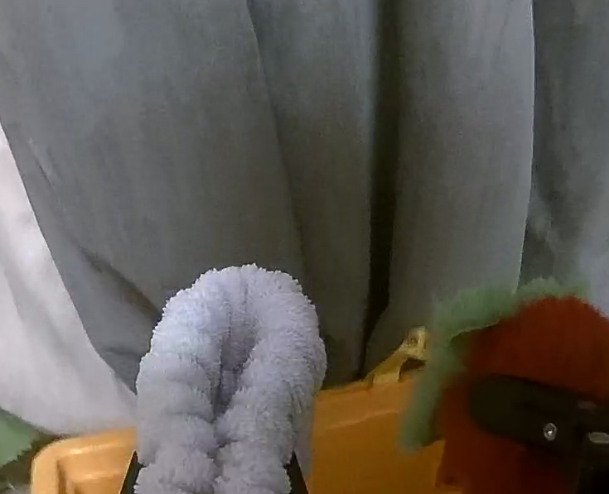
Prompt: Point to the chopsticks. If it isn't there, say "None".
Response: None

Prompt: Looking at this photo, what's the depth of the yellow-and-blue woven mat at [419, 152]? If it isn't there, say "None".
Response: None

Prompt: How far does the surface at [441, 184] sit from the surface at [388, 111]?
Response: 5.4 cm.

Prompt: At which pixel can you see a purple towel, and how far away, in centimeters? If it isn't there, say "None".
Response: [219, 429], 9.6 cm

